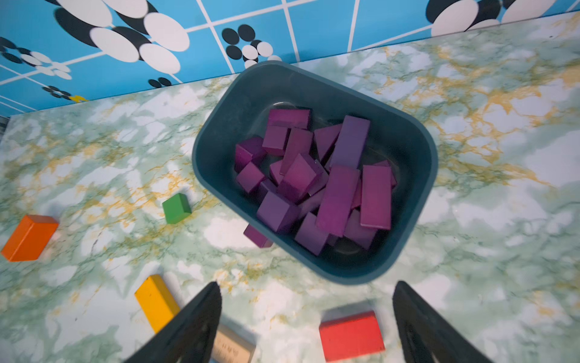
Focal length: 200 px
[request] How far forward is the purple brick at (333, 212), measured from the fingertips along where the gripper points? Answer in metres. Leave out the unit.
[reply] 0.104
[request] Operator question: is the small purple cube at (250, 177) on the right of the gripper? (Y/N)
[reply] N
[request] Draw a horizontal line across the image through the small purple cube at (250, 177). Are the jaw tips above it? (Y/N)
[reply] N
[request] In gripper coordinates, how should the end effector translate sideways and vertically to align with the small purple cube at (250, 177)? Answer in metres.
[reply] left 0.064, then down 0.024
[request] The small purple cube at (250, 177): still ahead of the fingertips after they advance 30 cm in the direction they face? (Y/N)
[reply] N
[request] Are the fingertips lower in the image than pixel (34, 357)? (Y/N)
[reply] N
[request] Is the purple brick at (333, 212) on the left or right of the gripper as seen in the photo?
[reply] right
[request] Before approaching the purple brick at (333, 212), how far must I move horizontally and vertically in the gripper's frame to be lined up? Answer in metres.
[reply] right 0.031, then down 0.031
